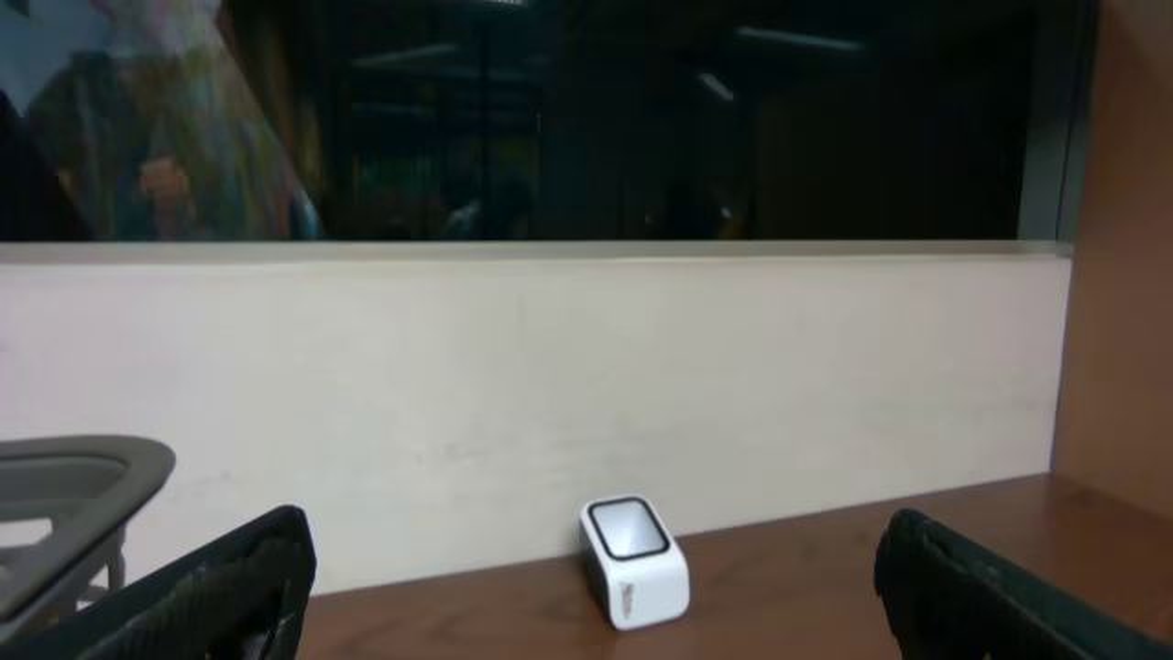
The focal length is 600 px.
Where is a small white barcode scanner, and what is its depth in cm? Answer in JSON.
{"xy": [636, 569], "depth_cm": 58.7}
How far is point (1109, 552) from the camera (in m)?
0.736
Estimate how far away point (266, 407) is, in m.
0.597
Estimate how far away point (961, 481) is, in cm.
92.1
